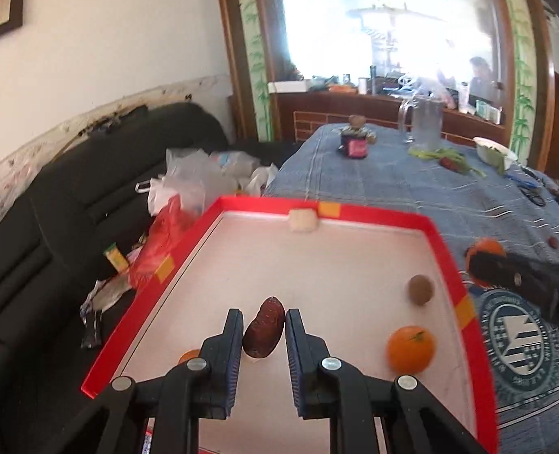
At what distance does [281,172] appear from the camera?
16.89 inches

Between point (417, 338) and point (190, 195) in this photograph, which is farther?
point (190, 195)

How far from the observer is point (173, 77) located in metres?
1.161

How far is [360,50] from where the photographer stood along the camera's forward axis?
1037mm

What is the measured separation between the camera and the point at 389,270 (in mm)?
224

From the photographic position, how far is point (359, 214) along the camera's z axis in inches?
10.97

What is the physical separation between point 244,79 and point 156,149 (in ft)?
2.437

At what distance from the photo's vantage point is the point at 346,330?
17.0cm

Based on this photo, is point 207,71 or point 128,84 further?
point 207,71

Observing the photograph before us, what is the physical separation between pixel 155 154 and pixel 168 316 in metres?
0.954

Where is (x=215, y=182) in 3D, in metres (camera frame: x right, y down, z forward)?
(-0.190, -0.136, 0.738)

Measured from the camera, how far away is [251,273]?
222mm

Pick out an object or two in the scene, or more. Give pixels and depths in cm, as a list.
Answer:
- dark red date (263, 334): 10.6 cm
- red tray (446, 260): 20.6 cm

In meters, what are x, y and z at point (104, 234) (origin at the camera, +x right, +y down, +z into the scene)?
(-0.605, 0.014, 0.725)

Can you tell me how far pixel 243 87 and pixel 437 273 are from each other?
148.1 centimetres

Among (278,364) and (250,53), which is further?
(250,53)

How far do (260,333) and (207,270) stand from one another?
0.436 ft

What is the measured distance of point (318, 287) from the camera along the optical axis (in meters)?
0.208
